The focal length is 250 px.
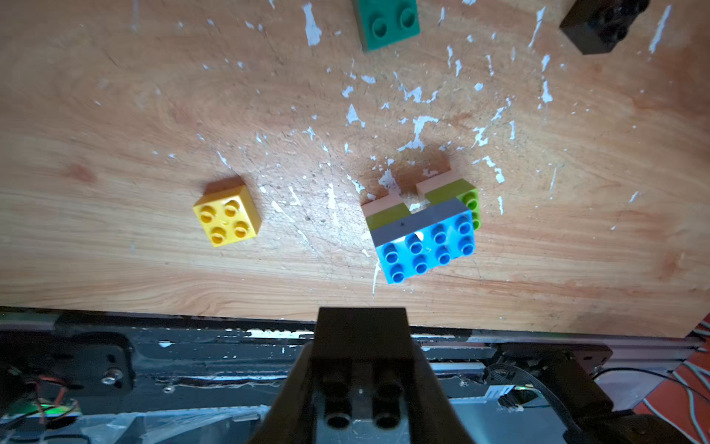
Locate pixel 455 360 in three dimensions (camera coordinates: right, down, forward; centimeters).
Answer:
(12.7, 18.1, 33.0)

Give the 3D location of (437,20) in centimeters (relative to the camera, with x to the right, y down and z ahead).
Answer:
(4.9, -11.6, 15.9)

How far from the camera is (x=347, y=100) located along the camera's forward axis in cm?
17.0

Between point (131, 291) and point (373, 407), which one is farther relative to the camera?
point (131, 291)

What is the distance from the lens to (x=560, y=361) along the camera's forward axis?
35.1 centimetres

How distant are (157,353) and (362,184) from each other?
0.251m

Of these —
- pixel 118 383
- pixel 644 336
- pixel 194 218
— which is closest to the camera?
pixel 194 218

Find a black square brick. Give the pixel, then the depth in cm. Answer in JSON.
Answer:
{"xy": [361, 330], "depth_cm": 8.3}

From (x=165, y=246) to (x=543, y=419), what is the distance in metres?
0.620

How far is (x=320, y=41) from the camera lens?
153 millimetres

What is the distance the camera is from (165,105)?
154mm

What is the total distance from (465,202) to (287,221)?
13.4cm

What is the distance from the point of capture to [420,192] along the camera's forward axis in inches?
7.79

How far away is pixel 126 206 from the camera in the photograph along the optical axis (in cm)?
17.6

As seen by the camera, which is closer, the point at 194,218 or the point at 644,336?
the point at 194,218

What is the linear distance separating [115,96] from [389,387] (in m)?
0.207

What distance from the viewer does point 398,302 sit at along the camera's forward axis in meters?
0.260

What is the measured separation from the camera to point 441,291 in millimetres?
262
